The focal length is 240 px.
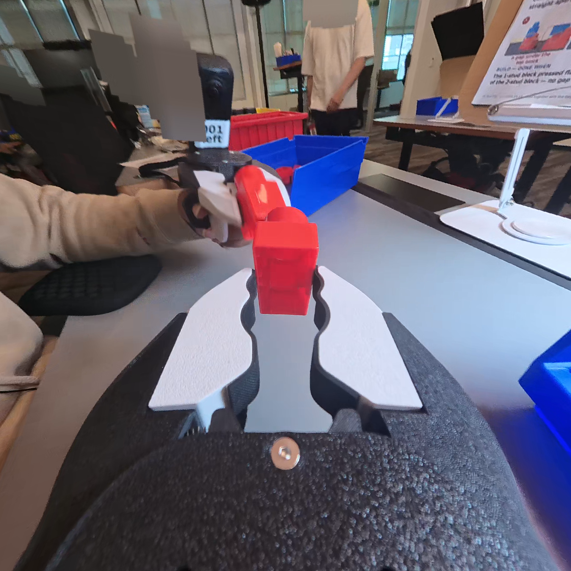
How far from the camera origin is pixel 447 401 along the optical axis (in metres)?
0.063

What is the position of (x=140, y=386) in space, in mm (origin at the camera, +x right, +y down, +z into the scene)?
(-40, 28, 67)

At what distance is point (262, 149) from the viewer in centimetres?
57.2

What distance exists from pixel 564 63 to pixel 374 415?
1.502ft

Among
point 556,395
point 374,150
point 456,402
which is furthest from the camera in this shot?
point 374,150

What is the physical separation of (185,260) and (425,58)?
223.77 inches

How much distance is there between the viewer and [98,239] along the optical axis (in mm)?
345

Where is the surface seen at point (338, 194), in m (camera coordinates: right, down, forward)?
(0.122, -0.209, 0.547)

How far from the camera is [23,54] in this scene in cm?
408.5

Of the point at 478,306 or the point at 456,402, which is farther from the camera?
the point at 478,306

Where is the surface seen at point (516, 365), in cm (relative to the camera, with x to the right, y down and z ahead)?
(20.4, 7.0, 21.2)

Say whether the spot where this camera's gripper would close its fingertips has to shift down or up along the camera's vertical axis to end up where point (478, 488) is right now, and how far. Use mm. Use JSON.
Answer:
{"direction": "down", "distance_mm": 49}

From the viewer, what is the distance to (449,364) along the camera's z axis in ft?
0.714

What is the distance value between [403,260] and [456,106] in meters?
2.200

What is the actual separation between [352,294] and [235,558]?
85 millimetres

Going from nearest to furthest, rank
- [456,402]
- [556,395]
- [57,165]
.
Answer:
[456,402] → [556,395] → [57,165]

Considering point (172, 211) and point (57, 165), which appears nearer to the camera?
point (172, 211)

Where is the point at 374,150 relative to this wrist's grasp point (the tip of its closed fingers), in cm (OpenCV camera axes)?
(146.5, -221.5, 379.6)

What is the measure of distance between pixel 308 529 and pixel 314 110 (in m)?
2.624

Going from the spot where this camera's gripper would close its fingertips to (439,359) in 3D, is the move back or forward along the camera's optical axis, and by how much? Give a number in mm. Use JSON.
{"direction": "forward", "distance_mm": 78}

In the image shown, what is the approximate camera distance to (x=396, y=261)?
345 mm

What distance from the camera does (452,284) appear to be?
0.976ft

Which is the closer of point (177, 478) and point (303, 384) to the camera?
point (177, 478)

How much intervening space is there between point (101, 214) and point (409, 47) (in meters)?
7.061

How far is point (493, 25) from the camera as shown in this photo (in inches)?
12.72

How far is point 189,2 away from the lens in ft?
15.988

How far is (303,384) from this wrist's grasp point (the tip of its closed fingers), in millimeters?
121
